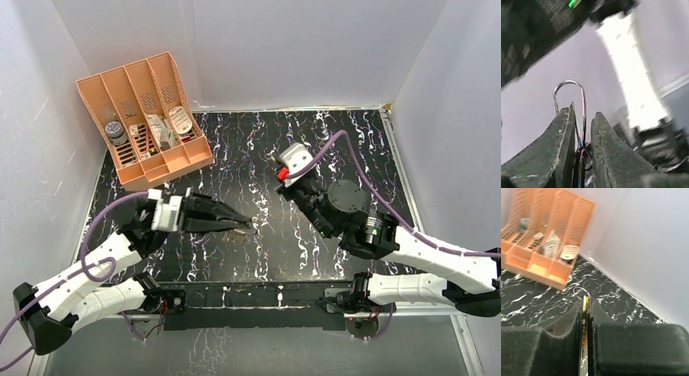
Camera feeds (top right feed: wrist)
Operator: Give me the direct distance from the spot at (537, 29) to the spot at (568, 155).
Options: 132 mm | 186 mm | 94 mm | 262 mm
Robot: 132 mm
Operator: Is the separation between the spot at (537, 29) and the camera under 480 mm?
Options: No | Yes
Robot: Yes
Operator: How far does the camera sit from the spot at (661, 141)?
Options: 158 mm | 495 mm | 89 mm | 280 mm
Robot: 495 mm
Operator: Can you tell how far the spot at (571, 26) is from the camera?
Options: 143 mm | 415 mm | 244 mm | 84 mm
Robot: 244 mm
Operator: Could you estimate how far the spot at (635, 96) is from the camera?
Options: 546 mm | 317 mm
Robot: 546 mm
